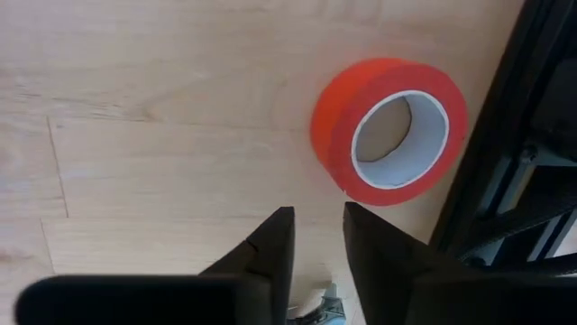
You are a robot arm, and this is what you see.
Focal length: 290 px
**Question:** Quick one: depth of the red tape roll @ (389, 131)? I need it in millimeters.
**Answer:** It's roughly 149 millimeters from the lens.

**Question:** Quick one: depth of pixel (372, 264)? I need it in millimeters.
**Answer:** It's roughly 77 millimeters from the lens.

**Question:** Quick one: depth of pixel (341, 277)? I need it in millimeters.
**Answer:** It's roughly 184 millimeters from the lens.

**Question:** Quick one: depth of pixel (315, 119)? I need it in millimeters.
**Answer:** It's roughly 134 millimeters from the lens.

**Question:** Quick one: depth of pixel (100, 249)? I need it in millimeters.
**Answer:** It's roughly 141 millimeters from the lens.

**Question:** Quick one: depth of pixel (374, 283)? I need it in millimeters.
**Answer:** It's roughly 76 millimeters from the lens.

